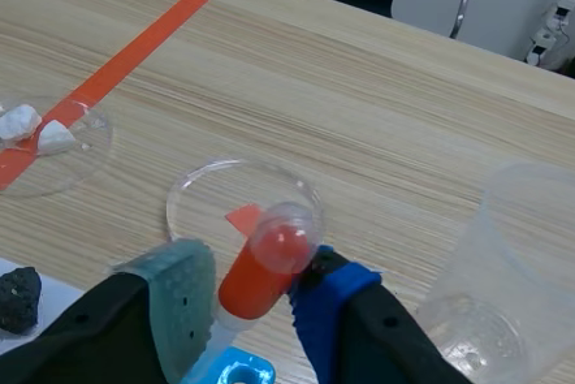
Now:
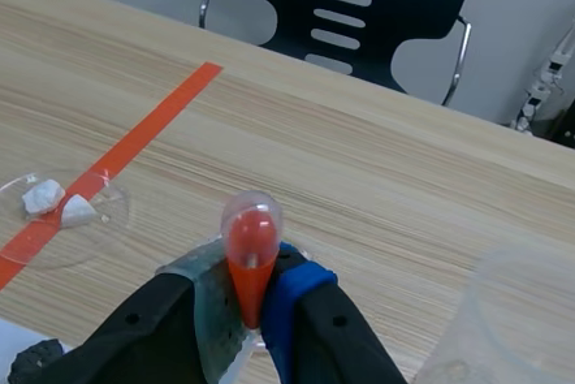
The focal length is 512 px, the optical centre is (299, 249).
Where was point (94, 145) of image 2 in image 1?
[73, 71]
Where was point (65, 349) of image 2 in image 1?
[43, 280]
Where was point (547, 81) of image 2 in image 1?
[552, 28]
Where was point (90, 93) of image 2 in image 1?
[68, 18]
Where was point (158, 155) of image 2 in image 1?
[142, 83]
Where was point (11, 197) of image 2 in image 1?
out of view
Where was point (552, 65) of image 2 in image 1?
[558, 11]
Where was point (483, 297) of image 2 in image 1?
[493, 215]
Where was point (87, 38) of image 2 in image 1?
out of view
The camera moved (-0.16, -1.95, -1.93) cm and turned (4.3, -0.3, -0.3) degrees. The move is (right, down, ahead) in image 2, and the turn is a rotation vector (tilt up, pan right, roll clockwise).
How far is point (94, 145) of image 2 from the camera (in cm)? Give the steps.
In image 1: (73, 71)
Lens distortion: small
Without the rotation = (73, 71) rotated by (-4.3, 0.3, 0.3) degrees = (82, 112)
Shift in y = 112 - 145 = -33 px
Pixels from centre = 112 - 249 = -137 px
Depth = (focal length * move down - pixels from centre * move ahead) / shift = (512 * (-1.95) - (-137) * (-1.93)) / (-33) = (-998.4 - 264.41) / (-33) = -1262.81 / (-33) = 38.3 cm
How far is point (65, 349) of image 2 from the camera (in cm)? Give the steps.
In image 1: (43, 280)
Lens distortion: small
Without the rotation = (43, 280) rotated by (-4.3, 0.3, 0.3) degrees = (44, 317)
Shift in y = 317 - 349 = -32 px
Pixels from centre = 317 - 249 = 68 px
Depth = (focal length * move down - pixels from centre * move ahead) / shift = (512 * (-1.95) - 68 * (-1.93)) / (-32) = (-998.4 - (-131.24)) / (-32) = -867.16 / (-32) = 27.1 cm
